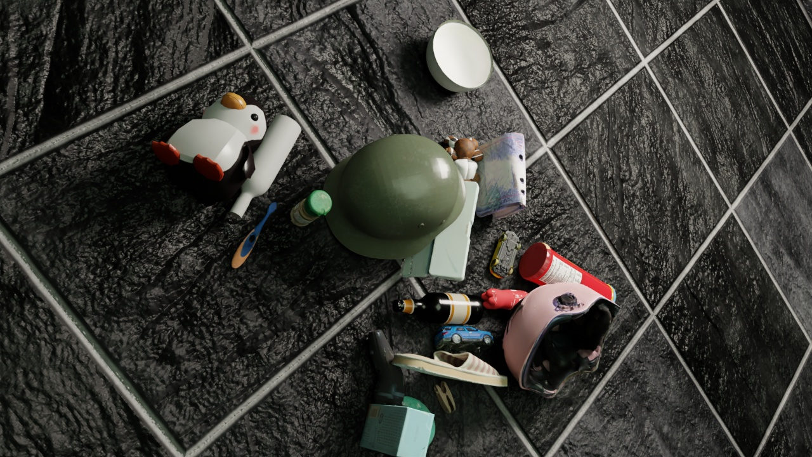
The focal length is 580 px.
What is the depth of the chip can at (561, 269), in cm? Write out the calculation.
Edges: (520, 257), (616, 296)
Real size parallel to the image plane ~ 22.6 cm
Apparent size = sqrt((616 - 520)**2 + (296 - 257)**2) = 104 px
Distance = focal length * real size / apparent size = 580 * 22.6 / 104 = 126.0 cm
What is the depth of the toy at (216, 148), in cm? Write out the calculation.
Edges: (170, 177), (264, 115)
Real size parallel to the image plane ~ 18.5 cm
Apparent size = sqrt((264 - 170)**2 + (177 - 115)**2) = 113 px
Distance = focal length * real size / apparent size = 580 * 18.5 / 113 = 95.0 cm
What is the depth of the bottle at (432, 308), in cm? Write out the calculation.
Edges: (391, 305), (484, 309)
Real size parallel to the image plane ~ 17.7 cm
Apparent size = sqrt((484 - 391)**2 + (309 - 305)**2) = 93 px
Distance = focal length * real size / apparent size = 580 * 17.7 / 93 = 110.4 cm
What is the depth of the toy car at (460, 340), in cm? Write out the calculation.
Edges: (434, 338), (494, 338)
Real size parallel to the image plane ~ 11.6 cm
Apparent size = 494 - 434 = 60 px
Distance = focal length * real size / apparent size = 580 * 11.6 / 60 = 112.1 cm
